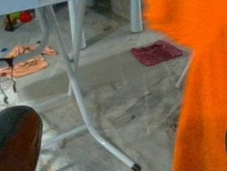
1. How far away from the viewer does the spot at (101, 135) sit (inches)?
About 46in from the camera.
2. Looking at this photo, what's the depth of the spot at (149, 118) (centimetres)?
Estimated at 126cm.
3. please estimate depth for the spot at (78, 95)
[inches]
About 40in.
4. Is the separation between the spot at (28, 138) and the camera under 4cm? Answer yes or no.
no
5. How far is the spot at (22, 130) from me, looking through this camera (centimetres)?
Maybe 8cm.
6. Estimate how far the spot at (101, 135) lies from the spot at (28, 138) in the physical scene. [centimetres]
Somewhere around 111cm.
